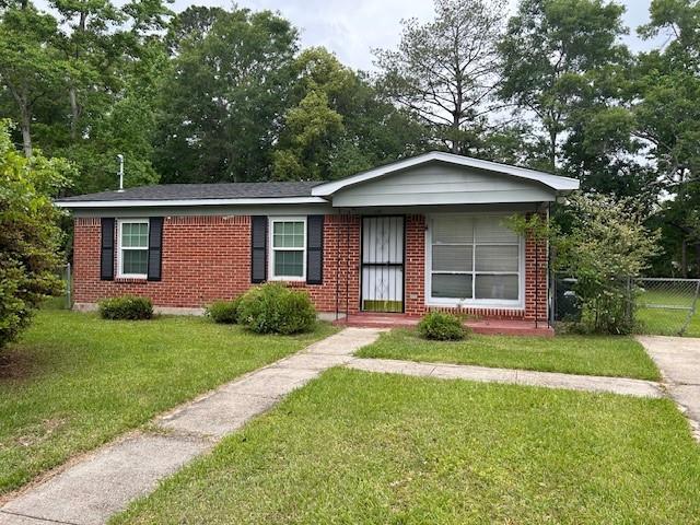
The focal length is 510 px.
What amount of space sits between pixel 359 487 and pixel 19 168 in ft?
14.4

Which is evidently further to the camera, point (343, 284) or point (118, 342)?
point (343, 284)

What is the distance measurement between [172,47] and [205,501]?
37.3 metres

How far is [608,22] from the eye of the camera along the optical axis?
27953 millimetres

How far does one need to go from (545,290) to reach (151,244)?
8542 mm

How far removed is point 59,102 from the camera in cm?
2173

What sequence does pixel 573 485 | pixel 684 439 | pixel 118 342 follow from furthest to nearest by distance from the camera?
pixel 118 342, pixel 684 439, pixel 573 485

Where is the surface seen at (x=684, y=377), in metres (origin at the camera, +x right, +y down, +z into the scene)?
(3.90, 1.35, 5.95)

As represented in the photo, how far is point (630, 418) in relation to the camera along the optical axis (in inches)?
171

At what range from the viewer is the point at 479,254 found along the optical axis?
10180 mm

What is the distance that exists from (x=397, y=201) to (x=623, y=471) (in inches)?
271

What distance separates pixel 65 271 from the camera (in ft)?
44.8

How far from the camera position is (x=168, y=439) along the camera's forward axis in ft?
12.8

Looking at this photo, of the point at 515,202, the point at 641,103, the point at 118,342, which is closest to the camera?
the point at 118,342

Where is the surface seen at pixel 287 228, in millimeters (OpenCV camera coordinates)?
(-1363, -746, 11062)

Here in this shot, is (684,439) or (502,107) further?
(502,107)

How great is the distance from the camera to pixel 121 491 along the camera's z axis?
3.05m

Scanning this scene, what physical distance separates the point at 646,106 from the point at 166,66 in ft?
78.5

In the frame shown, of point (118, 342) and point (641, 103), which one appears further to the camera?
point (641, 103)

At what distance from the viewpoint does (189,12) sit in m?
37.1

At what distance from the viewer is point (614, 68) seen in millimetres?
26484

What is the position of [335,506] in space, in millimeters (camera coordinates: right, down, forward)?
(-83, 1370, 2861)

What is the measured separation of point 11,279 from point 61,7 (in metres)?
19.4
